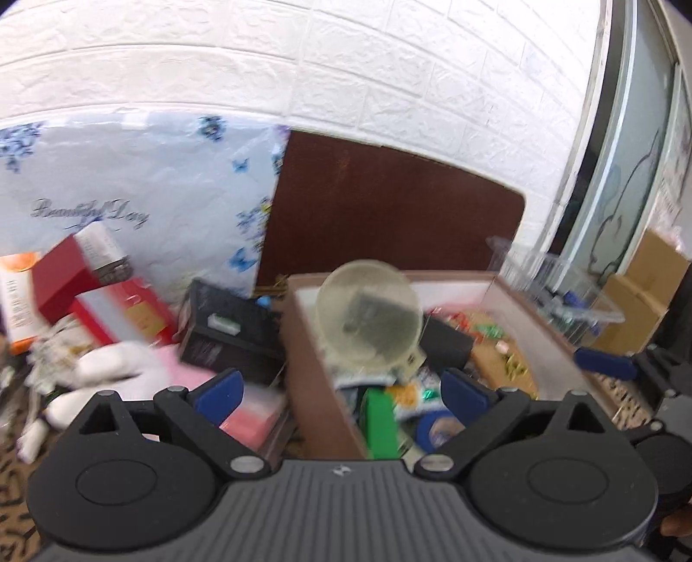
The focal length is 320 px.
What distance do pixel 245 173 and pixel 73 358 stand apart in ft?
0.90

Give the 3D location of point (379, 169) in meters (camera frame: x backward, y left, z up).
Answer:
(-0.415, -0.052, 0.169)

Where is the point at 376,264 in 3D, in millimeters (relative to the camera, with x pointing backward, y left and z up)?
(-264, -29, 23)

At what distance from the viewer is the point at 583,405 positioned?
71 millimetres

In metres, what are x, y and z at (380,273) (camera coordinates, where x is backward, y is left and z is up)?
(-0.269, -0.033, 0.017)

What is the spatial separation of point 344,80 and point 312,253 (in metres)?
0.25

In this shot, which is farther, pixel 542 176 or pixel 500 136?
pixel 542 176

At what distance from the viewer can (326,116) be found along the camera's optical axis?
37.8 cm

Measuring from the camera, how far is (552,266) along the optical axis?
651 mm

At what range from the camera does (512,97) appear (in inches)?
18.05

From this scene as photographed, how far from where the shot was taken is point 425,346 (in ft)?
0.89

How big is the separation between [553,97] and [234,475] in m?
0.80

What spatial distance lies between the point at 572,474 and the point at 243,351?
0.898 ft

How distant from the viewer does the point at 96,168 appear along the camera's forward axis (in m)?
0.27

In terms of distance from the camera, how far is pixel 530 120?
50.4 cm

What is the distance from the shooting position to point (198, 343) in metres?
0.26

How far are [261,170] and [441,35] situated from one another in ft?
1.14

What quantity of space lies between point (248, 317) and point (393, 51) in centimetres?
40.1

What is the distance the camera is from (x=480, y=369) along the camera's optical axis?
1.016 feet

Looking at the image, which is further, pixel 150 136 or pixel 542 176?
pixel 542 176

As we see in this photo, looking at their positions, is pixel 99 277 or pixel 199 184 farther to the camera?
pixel 199 184

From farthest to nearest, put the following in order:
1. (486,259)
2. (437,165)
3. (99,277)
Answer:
1. (486,259)
2. (437,165)
3. (99,277)

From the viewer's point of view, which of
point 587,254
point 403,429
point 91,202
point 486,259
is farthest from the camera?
point 587,254
